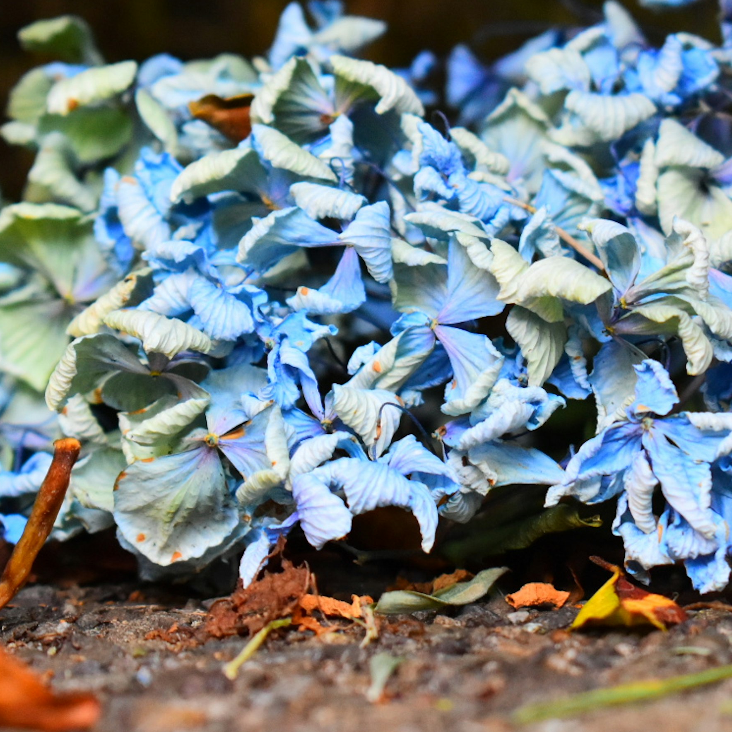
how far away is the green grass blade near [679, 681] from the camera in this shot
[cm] roughly 20.6 cm
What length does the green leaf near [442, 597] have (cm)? roughly 1.8 cm
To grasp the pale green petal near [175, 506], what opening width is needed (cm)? roughly 1.5 cm
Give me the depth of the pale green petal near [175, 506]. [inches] roughly 9.3 in
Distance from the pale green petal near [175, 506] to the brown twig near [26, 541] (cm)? roughly 2.0 cm
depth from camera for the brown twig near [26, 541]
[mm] roughly 238 mm
